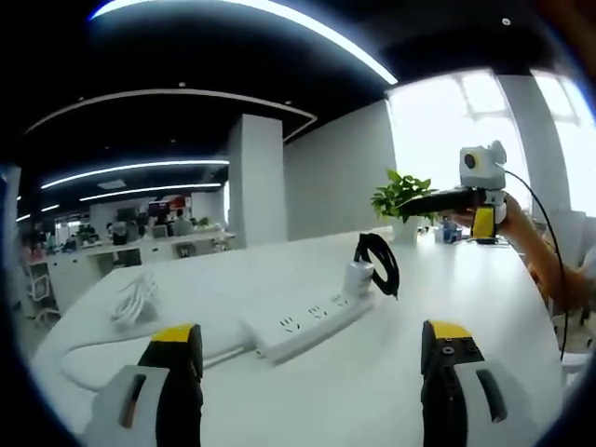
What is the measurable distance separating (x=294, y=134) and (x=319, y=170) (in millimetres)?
1081

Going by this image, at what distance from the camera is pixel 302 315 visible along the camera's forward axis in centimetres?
24.0

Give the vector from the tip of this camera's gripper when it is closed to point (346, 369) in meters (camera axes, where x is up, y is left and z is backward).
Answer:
(-0.091, -0.044, -0.043)

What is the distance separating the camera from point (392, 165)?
232.3cm

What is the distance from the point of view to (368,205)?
106.35 inches

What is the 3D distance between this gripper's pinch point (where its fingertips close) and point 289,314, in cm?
12.8

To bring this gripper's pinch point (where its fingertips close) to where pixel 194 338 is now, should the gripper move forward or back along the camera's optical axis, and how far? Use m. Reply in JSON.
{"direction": "back", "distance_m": 0.043}

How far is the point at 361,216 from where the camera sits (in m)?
2.812

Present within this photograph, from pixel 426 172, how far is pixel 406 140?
51.6 centimetres

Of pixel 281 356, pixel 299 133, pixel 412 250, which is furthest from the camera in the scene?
pixel 299 133

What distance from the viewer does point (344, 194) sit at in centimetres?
301.1

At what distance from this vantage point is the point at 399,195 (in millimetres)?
904

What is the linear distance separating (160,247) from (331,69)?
3.043m

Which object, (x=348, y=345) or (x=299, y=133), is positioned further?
(x=299, y=133)

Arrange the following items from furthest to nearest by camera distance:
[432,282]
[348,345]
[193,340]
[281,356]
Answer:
[432,282] > [348,345] > [281,356] > [193,340]

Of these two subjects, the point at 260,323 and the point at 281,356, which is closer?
the point at 281,356

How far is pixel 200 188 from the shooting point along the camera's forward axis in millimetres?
4595

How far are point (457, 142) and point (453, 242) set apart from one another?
1.768m

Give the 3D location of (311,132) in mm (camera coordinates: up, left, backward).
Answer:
(1905, -88, -3375)

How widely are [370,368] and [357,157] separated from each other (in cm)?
295.3

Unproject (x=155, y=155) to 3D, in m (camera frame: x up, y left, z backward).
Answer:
(1.865, 3.594, -3.359)

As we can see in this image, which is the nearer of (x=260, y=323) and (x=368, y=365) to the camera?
(x=368, y=365)

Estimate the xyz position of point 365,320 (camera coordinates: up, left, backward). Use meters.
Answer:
(-0.128, -0.086, -0.262)

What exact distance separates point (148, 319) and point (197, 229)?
3.584 m

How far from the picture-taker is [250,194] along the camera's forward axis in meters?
3.129

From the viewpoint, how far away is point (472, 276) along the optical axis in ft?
1.107

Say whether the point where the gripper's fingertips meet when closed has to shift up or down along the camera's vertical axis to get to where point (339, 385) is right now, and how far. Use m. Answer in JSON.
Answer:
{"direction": "down", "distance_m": 0.093}
